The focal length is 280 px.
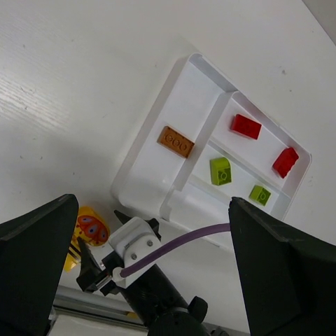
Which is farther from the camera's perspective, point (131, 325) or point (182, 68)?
point (131, 325)

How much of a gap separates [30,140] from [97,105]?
0.109m

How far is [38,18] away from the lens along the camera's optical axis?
1.193 ft

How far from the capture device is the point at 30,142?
384 millimetres

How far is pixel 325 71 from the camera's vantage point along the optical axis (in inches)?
25.21

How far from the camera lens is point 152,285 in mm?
316

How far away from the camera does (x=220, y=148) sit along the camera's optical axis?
51.8cm

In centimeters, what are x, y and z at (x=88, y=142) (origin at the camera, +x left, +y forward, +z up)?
(12.3, 42.0, 3.9)

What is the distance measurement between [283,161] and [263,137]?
0.237 ft

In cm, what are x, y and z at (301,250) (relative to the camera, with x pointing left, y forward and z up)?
(-3.7, 7.6, -2.3)

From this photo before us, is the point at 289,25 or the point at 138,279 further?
the point at 289,25

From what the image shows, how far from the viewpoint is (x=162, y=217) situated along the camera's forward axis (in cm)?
49.4

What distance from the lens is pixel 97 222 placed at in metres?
0.415

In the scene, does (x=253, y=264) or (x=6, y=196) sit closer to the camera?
(x=253, y=264)

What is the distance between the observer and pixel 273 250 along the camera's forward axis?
8.9 cm

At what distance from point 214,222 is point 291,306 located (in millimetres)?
488

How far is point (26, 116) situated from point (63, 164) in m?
0.084

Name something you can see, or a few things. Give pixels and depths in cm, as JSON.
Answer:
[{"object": "tray", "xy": [152, 169], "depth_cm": 47.6}]
